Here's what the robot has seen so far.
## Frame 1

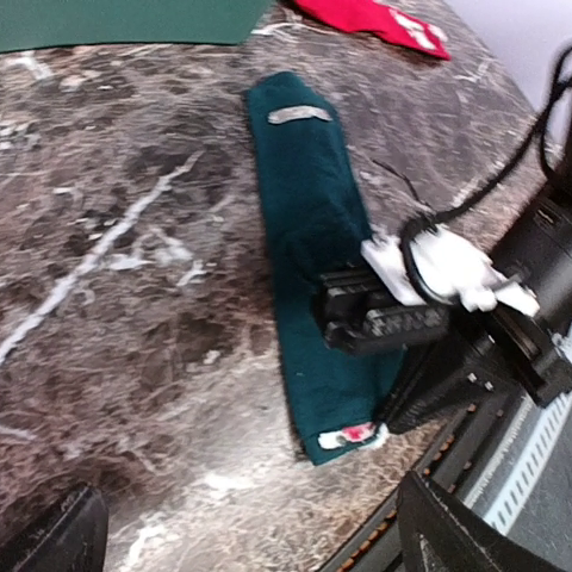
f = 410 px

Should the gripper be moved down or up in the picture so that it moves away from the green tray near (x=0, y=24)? Down.
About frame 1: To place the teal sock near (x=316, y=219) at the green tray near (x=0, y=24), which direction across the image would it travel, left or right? Left.
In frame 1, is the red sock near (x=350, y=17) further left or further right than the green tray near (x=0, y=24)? Right.
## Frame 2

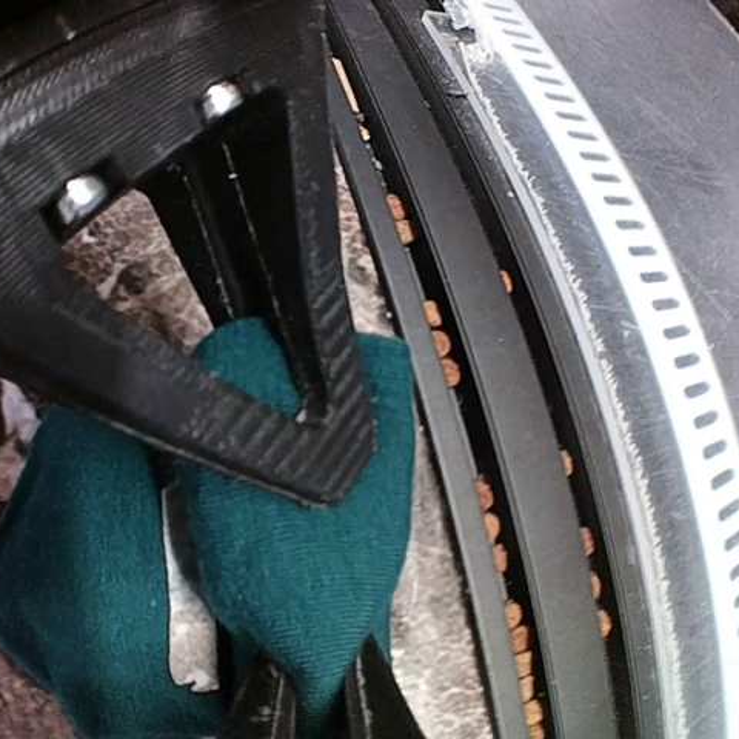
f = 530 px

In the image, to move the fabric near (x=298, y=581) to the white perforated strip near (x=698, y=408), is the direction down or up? Up.
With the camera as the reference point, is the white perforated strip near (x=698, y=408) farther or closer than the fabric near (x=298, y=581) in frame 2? Farther.
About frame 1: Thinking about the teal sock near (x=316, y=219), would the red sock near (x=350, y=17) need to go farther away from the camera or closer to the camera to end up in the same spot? Closer.
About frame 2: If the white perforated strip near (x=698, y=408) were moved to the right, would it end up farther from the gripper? Yes.
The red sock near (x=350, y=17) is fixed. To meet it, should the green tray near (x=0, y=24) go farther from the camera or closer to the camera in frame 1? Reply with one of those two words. Farther.
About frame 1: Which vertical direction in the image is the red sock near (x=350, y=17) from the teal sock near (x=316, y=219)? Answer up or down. Up.
